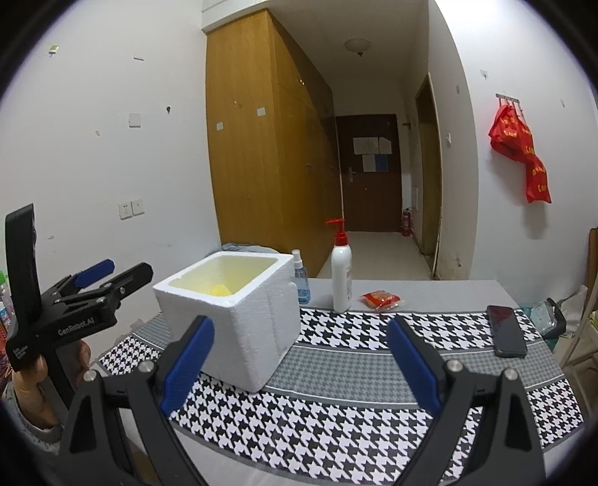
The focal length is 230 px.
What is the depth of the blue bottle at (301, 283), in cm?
55.4
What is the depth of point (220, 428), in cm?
23.2
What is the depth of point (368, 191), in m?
3.665
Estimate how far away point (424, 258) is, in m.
2.558
